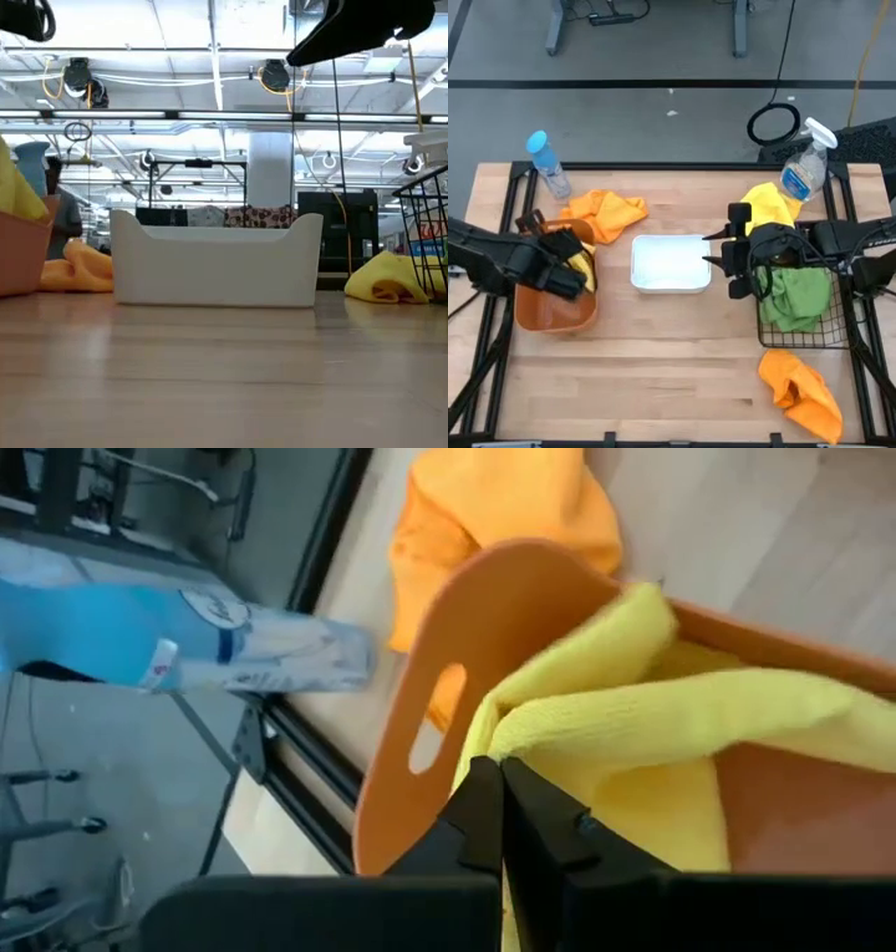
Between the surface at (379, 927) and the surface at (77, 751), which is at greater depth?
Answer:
surface at (77, 751)
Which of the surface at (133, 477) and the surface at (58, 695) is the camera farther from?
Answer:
surface at (58, 695)
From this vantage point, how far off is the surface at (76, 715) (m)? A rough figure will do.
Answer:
3.1
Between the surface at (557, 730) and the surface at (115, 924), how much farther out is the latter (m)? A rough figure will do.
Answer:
2.7
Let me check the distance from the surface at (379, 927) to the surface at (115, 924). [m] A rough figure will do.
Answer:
3.7
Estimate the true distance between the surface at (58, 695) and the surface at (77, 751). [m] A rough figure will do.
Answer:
0.5
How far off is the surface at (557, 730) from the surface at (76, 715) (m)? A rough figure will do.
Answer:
4.0
